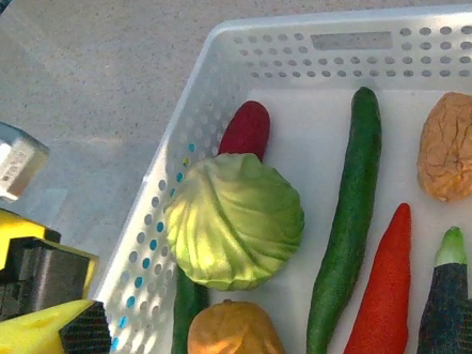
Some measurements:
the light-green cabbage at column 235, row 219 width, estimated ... 9 centimetres
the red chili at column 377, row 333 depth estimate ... 26 centimetres
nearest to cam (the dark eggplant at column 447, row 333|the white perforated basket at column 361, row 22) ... the dark eggplant
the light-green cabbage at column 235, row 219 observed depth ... 27 centimetres
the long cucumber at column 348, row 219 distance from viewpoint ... 30 centimetres
